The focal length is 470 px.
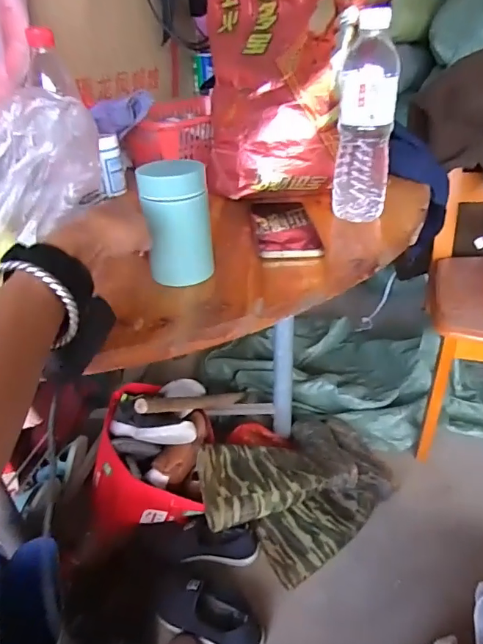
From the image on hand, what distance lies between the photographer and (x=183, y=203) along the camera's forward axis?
442mm

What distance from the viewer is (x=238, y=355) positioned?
1.878 metres

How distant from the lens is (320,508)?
1195 mm

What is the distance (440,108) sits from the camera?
4.019ft

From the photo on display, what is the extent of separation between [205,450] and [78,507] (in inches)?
16.43

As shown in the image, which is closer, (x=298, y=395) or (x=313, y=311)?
(x=298, y=395)

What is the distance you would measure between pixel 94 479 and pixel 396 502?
817 mm

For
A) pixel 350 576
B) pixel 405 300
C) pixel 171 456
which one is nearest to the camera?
pixel 350 576

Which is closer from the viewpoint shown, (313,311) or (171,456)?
(171,456)

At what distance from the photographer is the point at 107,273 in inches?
21.31

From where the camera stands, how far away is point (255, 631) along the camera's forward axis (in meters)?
0.994

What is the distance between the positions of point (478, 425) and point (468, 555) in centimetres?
50.0

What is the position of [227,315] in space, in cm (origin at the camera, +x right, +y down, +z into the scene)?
(-1.3, -0.6, 43.2)

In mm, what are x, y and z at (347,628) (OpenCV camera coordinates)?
(225, 650, 992)

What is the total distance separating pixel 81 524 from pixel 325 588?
0.666 meters

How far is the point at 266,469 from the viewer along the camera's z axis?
1.147m

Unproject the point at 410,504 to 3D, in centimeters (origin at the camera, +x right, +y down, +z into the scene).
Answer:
(42.8, 46.1, 118.3)

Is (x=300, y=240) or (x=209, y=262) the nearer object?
(x=209, y=262)

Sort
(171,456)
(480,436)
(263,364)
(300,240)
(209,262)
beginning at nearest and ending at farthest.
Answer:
1. (209,262)
2. (300,240)
3. (171,456)
4. (480,436)
5. (263,364)

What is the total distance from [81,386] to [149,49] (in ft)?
3.309

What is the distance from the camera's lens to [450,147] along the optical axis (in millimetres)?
1236

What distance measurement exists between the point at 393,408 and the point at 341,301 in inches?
26.10

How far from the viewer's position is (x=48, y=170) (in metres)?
0.410
